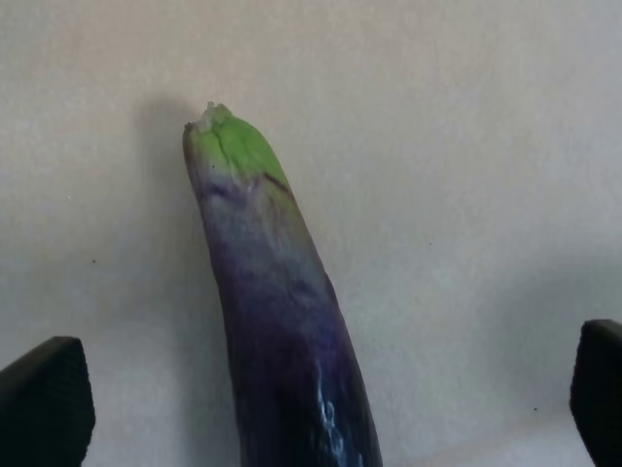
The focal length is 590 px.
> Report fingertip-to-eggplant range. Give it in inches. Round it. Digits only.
2
